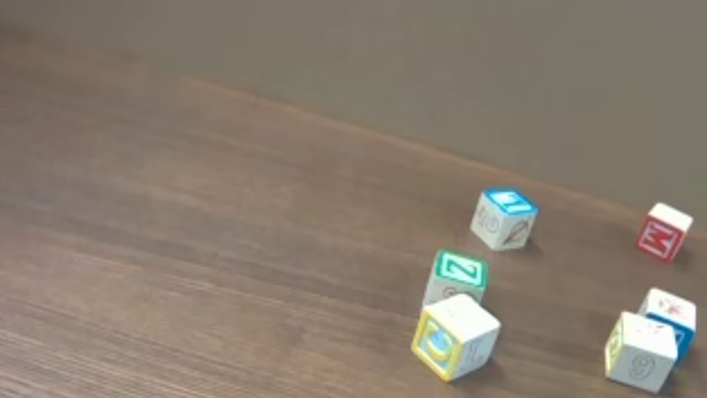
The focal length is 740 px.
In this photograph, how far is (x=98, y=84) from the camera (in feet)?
1.964

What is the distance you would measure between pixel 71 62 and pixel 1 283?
0.300m

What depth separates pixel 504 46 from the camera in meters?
0.581

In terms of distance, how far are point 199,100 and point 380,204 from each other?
0.188 metres

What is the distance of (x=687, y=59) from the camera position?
1.801ft

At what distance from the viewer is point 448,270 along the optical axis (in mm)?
404

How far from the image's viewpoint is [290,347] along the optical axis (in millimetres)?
372

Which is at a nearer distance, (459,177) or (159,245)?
(159,245)

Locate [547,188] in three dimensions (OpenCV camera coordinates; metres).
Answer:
(0.163, -0.008, 0.602)

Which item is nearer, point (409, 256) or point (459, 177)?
point (409, 256)

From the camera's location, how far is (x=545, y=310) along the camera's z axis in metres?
0.444

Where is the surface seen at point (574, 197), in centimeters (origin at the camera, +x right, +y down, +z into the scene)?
(18.6, -0.1, 60.0)

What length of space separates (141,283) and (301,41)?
294 millimetres

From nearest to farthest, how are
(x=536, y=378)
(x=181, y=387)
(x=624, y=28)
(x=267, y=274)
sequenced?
(x=181, y=387) < (x=536, y=378) < (x=267, y=274) < (x=624, y=28)

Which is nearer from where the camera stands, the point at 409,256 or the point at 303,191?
the point at 409,256

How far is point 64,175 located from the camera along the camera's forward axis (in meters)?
0.474

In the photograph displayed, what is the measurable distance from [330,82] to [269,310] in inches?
11.22

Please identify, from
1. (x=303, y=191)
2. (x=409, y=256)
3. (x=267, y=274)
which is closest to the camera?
(x=267, y=274)

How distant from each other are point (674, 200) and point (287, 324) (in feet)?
1.242

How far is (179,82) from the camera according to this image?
25.03 inches

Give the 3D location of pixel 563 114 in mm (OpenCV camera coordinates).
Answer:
(174, -70, 592)

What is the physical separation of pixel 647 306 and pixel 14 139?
414mm

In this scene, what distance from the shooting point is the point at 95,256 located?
0.408 m
